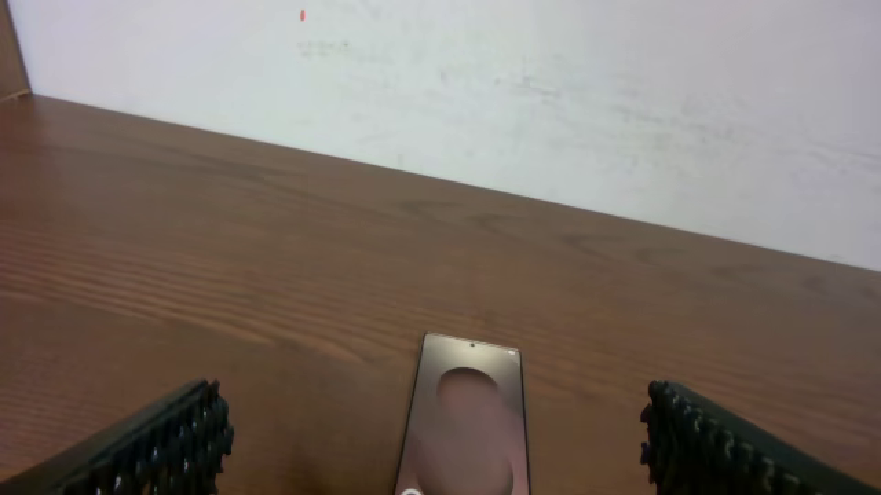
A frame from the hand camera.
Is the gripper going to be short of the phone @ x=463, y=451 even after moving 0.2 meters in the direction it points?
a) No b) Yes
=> a
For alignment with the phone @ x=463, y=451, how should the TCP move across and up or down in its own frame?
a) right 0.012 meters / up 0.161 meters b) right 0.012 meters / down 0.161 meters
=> b
